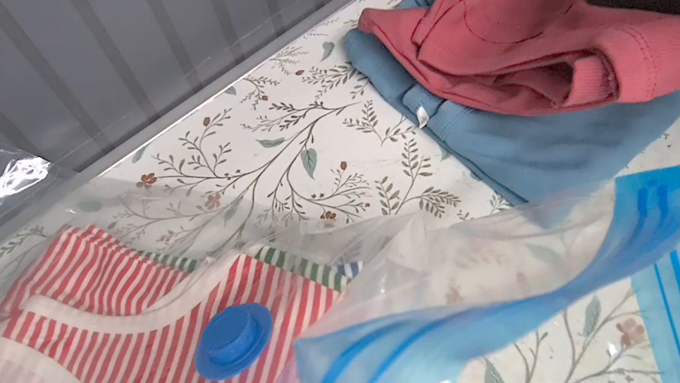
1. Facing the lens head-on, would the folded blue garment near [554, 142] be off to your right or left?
Left.
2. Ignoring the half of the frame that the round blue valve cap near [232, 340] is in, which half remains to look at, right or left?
Right.
